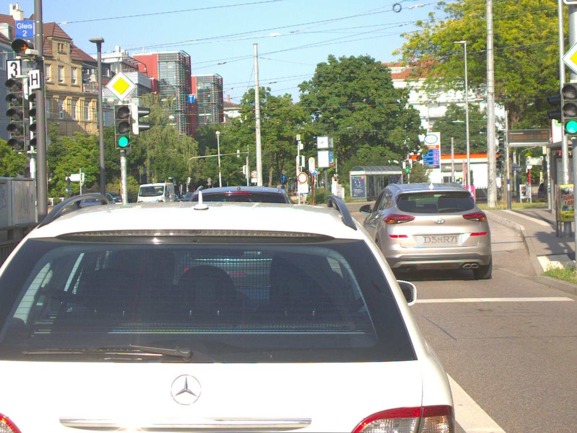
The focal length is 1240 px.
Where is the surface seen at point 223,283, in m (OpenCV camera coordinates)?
(-0.20, 0.20, 3.72)

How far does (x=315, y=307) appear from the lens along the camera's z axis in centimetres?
361

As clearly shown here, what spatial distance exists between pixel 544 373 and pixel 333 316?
7271 millimetres

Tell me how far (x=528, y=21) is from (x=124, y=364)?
67.0 metres

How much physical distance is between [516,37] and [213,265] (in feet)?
214

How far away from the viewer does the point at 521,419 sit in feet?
27.8

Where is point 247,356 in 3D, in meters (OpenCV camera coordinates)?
(-0.12, 0.40, 3.53)

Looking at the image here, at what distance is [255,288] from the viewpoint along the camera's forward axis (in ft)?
12.1

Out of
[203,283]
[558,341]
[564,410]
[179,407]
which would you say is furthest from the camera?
[558,341]

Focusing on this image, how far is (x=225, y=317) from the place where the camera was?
12.0 feet

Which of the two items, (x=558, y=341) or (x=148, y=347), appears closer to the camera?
(x=148, y=347)

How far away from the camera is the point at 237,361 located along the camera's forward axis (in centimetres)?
353

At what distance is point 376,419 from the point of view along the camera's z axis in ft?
11.5

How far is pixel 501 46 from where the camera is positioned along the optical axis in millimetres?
66347

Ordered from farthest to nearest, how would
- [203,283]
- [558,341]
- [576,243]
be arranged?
[576,243] > [558,341] > [203,283]

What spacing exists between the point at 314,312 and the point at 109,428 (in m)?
0.70

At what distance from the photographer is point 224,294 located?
3.80m

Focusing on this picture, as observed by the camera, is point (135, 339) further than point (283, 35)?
No

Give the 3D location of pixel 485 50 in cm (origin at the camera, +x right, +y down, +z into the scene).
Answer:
(1136, -952, 7149)

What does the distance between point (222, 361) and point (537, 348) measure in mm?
8986

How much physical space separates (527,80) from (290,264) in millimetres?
66092

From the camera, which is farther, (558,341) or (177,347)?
(558,341)

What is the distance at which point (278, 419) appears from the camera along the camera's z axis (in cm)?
350
